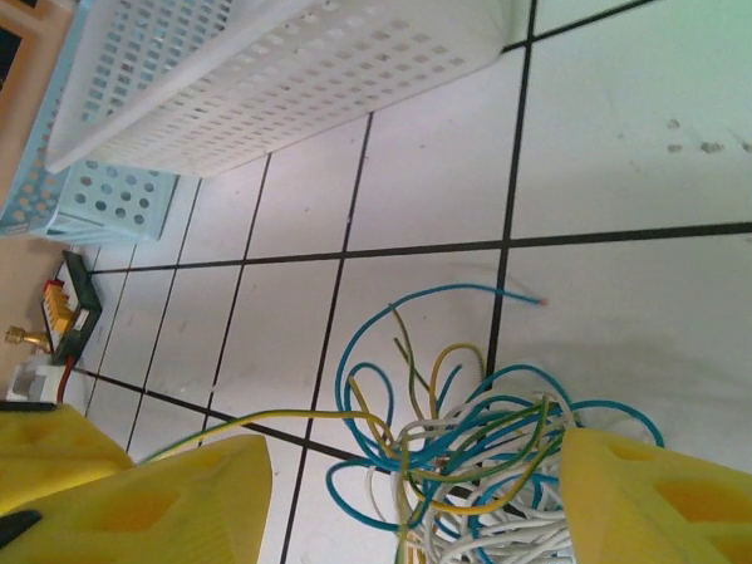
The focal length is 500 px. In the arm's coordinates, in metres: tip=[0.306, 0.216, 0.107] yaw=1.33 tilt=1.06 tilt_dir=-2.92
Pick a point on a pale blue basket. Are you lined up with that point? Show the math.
Pale blue basket: pixel (91, 204)
Where the gripper would land if lowered straight down: (598, 473)
Gap right in the image ≈ -0.339 m
Gap up in the image ≈ 0.212 m
Image right, in the arm's axes = (cos(yaw), sin(yaw)) = (cos(1.33), sin(1.33)) = (0.238, 0.971)
Image up, in the arm's axes = (-sin(yaw), cos(yaw)) = (-0.971, 0.238)
Move = gap right × image right + gap up × image up = -0.339 × (0.238, 0.971) + 0.212 × (-0.971, 0.238) = (-0.287, -0.279) m
New position = tip + move = (0.306, 0.216) + (-0.287, -0.279) = (0.019, -0.063) m
Distance to move = √((-0.287)² + (-0.279)²) = 0.400 m
Lined up (within 0.02 m)? 0.400 ≥ 0.02, so no
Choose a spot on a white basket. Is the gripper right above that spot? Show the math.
White basket: pixel (316, 47)
Where the gripper would land if lowered straight down: (598, 473)
Gap right in the image ≈ -0.056 m
Gap up in the image ≈ 0.163 m
Image right, in the arm's axes = (cos(yaw), sin(yaw)) = (cos(1.33), sin(1.33)) = (0.238, 0.971)
Image up, in the arm's axes = (-sin(yaw), cos(yaw)) = (-0.971, 0.238)
Move = gap right × image right + gap up × image up = -0.056 × (0.238, 0.971) + 0.163 × (-0.971, 0.238) = (-0.172, -0.016) m
New position = tip + move = (0.306, 0.216) + (-0.172, -0.016) = (0.134, 0.200) m
Distance to move = √((-0.172)² + (-0.016)²) = 0.173 m
Lined up (within 0.02 m)? 0.173 ≥ 0.02, so no
